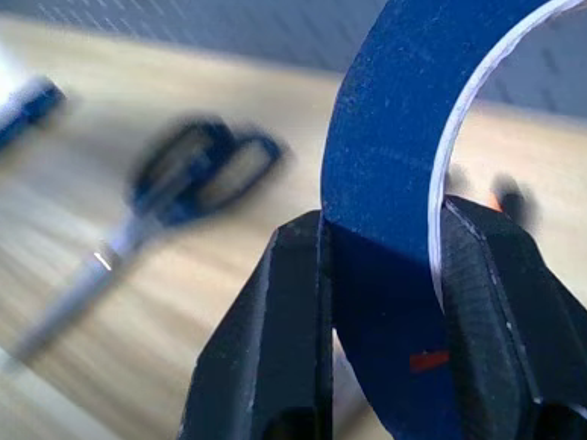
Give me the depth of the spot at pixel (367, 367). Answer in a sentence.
It's 9.3 centimeters away.

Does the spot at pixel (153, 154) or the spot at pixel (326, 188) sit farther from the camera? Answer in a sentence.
My answer is the spot at pixel (153, 154).

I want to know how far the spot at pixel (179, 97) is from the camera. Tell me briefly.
Around 39.5 centimeters.

